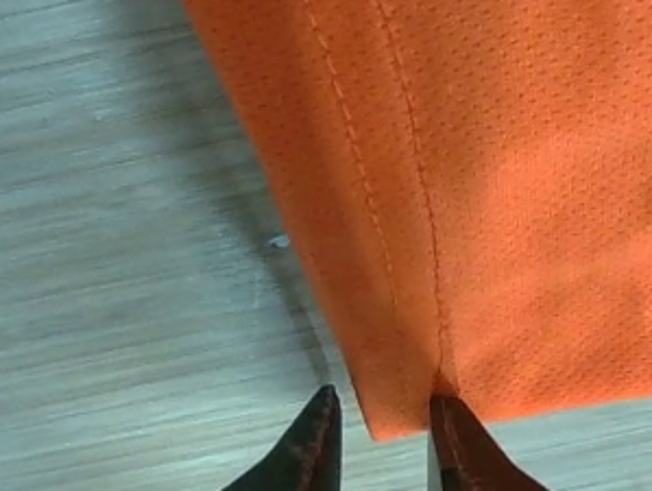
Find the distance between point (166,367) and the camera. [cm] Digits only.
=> 14.2
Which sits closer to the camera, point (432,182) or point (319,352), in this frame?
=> point (432,182)
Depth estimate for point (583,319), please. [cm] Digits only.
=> 13.4
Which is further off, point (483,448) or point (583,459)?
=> point (583,459)
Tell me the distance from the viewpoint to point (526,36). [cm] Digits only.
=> 9.3
